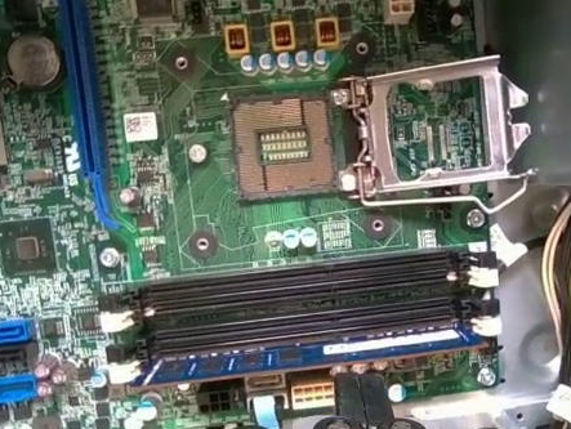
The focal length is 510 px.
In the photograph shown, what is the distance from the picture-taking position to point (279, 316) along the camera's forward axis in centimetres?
21.4

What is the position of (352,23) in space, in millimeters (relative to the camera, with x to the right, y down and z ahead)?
(28, -79, 211)

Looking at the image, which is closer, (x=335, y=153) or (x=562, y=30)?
(x=562, y=30)

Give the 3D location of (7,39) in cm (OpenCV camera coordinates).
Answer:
(-10.9, -6.9, 20.9)

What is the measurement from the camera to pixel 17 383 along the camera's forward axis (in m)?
0.216

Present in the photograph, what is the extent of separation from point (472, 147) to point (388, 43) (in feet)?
0.185

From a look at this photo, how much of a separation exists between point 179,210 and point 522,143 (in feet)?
0.462

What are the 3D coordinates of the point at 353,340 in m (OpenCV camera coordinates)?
(0.028, 0.051, 0.202)

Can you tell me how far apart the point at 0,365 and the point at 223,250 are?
4.11 inches

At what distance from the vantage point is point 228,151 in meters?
0.214

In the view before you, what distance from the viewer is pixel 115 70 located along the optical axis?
212 millimetres

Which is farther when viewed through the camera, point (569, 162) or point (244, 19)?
point (244, 19)

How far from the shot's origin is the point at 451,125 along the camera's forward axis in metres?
0.214

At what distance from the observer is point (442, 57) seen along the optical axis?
21.2cm

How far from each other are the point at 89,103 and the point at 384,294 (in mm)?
141

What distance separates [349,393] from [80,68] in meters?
0.158

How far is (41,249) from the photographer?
0.708 feet

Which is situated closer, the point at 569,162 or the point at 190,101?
the point at 569,162

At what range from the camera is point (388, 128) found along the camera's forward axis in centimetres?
21.3

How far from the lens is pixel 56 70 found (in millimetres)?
206

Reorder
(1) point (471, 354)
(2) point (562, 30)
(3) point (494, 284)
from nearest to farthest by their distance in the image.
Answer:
(2) point (562, 30) < (3) point (494, 284) < (1) point (471, 354)

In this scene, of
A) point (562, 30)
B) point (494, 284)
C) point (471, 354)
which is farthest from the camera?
point (471, 354)

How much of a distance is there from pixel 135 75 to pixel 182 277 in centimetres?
8.4
